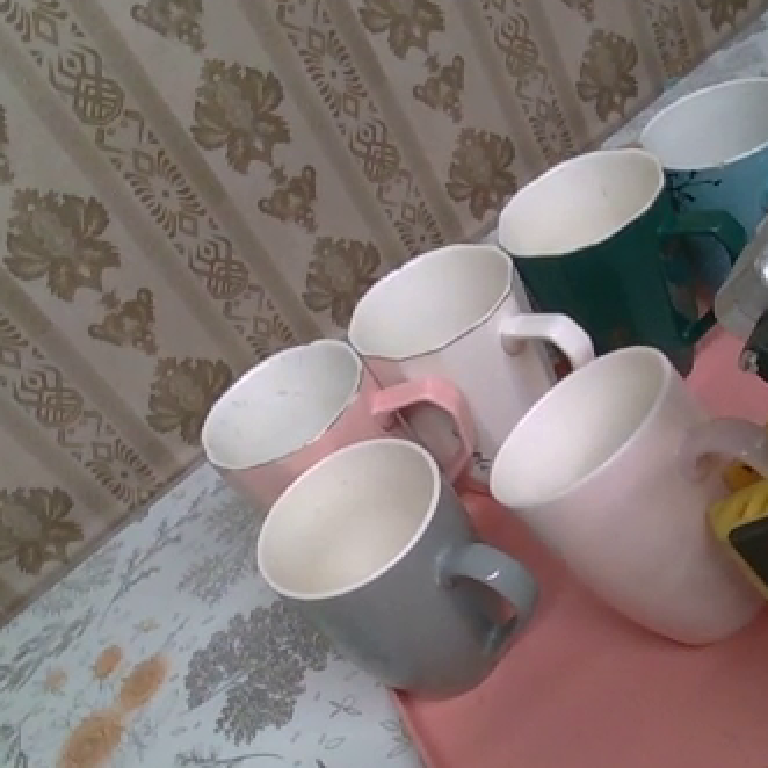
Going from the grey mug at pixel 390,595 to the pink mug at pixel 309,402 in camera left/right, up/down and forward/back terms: 5.1cm left, 8.0cm up and 10.0cm forward.
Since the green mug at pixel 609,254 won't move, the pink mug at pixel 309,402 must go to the right in the image to meet it.
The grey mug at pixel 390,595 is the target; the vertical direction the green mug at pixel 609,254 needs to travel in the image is down.
